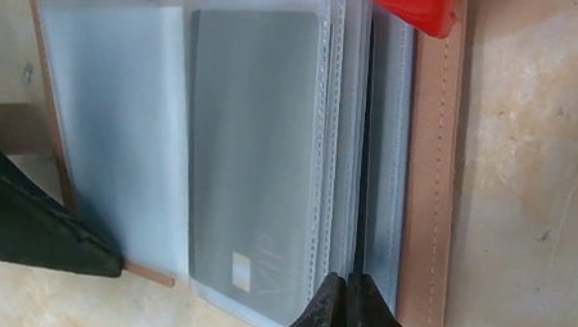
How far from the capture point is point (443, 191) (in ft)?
0.49

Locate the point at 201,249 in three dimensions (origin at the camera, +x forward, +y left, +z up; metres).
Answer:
(0.200, 0.030, -0.031)

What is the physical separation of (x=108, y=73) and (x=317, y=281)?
110mm

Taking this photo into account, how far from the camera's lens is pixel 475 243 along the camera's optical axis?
14.8 cm

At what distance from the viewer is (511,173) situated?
0.14 meters

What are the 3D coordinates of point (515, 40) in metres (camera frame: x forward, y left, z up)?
(0.136, -0.057, 0.031)

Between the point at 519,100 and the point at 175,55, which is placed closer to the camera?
the point at 519,100

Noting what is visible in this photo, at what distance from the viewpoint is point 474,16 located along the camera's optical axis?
14.1 cm

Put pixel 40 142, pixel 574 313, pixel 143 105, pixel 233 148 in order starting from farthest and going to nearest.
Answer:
pixel 40 142
pixel 143 105
pixel 233 148
pixel 574 313

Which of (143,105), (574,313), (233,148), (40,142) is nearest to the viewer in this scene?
(574,313)

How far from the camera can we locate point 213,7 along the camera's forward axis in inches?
7.10

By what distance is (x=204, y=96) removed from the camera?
18.8 centimetres

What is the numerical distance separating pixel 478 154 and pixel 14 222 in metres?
0.16

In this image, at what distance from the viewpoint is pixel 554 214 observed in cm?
13.5

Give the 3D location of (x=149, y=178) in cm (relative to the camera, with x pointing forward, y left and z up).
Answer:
(20.8, 4.9, -0.6)

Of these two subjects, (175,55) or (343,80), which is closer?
(343,80)

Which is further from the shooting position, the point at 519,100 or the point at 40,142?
the point at 40,142

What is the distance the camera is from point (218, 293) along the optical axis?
0.20m

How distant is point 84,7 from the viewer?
21.4 centimetres

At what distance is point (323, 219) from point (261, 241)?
0.03 m

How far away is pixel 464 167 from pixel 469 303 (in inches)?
1.55

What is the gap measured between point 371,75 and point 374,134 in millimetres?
16

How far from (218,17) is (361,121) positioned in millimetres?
60
